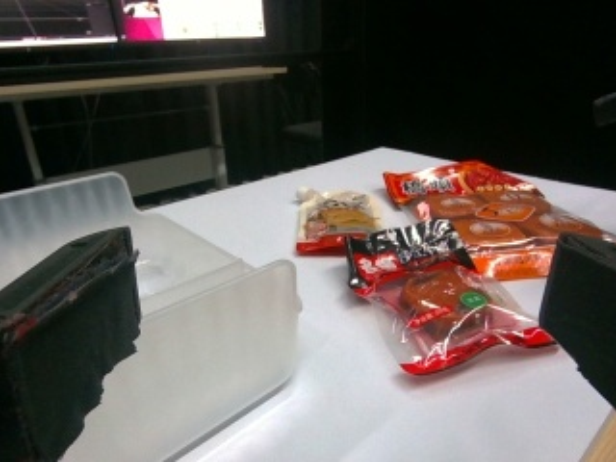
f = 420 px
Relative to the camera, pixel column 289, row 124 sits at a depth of 2.744 meters.
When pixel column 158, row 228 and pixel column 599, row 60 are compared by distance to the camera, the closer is pixel column 158, row 228.
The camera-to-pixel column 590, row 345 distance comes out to 0.078 meters.
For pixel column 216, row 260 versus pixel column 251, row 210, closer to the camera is pixel column 216, row 260.
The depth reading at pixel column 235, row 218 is 0.505 meters.
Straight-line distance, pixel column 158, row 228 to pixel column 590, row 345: 0.346 meters.
